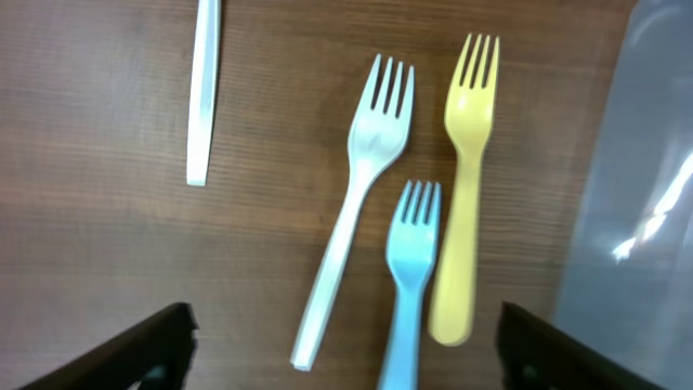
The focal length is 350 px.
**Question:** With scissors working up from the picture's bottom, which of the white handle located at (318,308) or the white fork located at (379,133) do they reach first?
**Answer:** the white handle

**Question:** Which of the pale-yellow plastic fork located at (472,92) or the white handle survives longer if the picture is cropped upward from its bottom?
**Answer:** the pale-yellow plastic fork

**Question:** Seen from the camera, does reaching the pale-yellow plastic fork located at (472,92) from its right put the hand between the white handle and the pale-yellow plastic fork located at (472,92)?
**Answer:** no

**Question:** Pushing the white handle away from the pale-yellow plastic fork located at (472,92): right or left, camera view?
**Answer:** left

